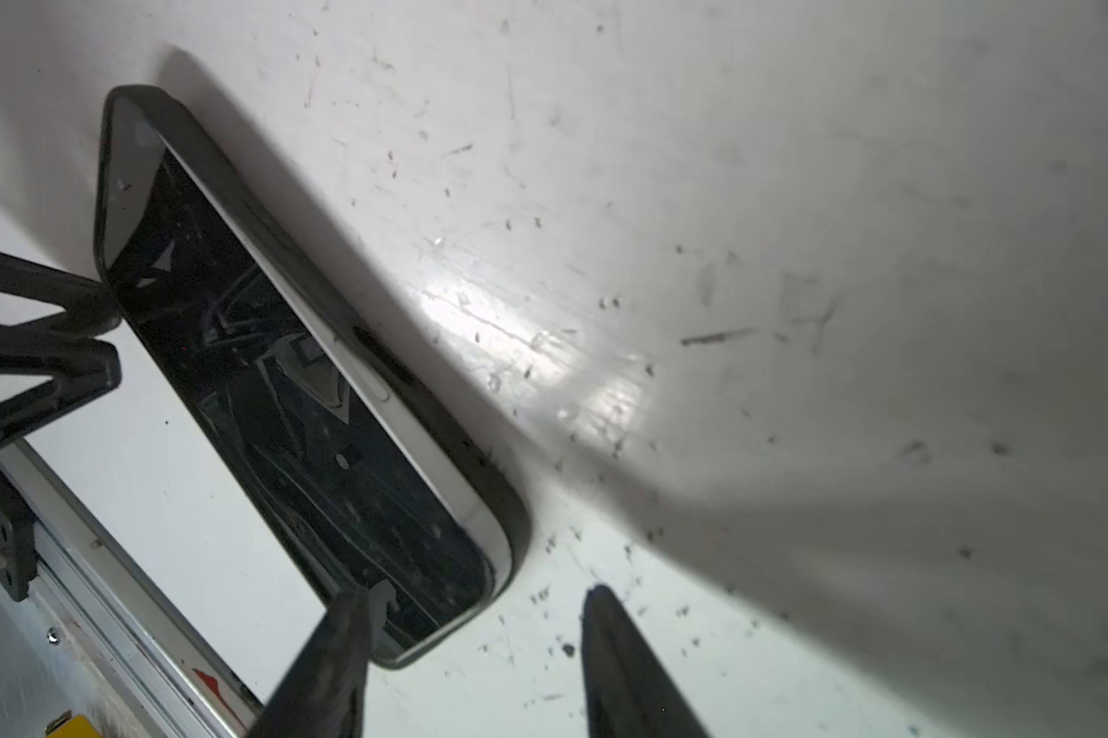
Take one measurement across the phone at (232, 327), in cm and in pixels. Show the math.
Actual size ≈ 15.1 cm
Edge pixels: (99, 173), (476, 612)
Apparent size = √((476 − 99)² + (612 − 173)²) = 579 px
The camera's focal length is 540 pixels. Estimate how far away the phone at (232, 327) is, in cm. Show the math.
Distance from the camera = focal length × actual size / apparent size = 540 × 15.1 / 579 = 14.1 cm
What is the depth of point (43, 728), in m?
0.380
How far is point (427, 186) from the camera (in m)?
0.109
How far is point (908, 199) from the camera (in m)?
0.072
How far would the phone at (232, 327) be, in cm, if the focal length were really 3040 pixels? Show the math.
Distance from the camera = focal length × actual size / apparent size = 3040 × 15.1 / 579 = 79.3 cm
